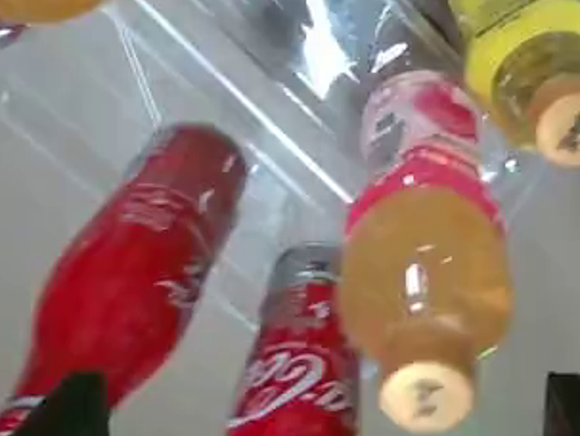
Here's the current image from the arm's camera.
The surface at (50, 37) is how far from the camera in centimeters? 50.6 centimeters
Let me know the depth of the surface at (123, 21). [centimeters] 49.3 centimeters
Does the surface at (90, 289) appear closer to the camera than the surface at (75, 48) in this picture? yes
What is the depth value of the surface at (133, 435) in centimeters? 68.8 centimeters
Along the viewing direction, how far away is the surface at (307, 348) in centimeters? 31.0 centimeters
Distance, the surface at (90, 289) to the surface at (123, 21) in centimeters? 28.5 centimeters
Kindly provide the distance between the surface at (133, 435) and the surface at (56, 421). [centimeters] 58.9 centimeters
